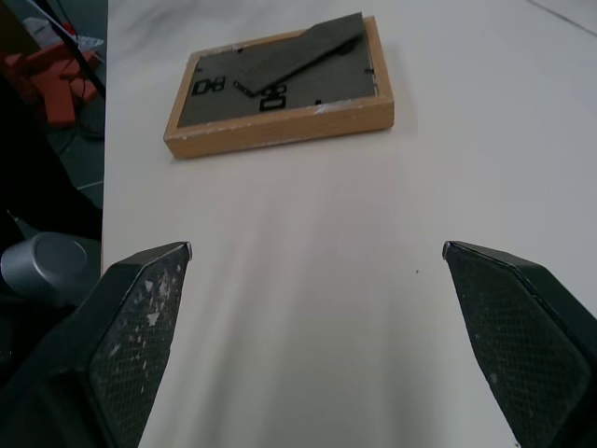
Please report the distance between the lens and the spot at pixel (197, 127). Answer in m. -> ~0.24 metres
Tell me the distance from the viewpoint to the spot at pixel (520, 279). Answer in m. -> ~0.07 metres
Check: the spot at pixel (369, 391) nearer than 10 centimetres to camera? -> No
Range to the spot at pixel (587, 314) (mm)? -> ~62 millimetres
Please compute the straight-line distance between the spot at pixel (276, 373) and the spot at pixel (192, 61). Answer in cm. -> ~25 centimetres
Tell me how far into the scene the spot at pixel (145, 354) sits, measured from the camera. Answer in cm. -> ~7 centimetres
